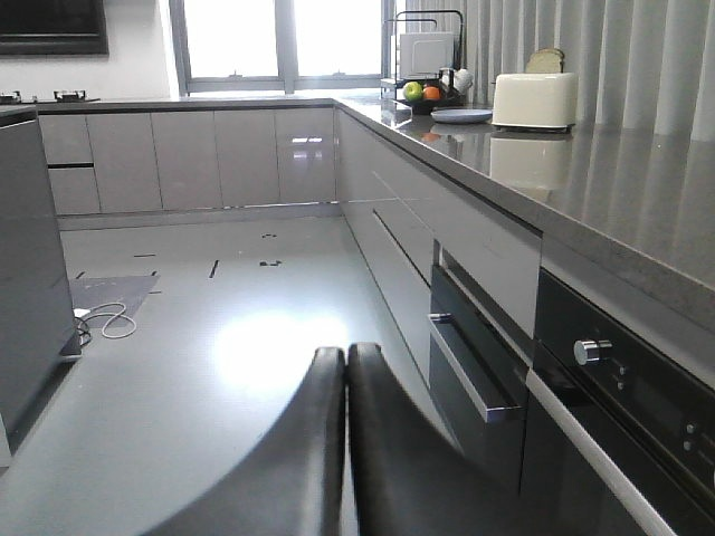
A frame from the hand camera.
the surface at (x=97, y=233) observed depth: 144 in
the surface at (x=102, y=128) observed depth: 142 in
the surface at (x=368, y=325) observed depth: 90 in
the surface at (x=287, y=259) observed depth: 122 in
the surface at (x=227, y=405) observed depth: 69 in
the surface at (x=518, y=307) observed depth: 37 in
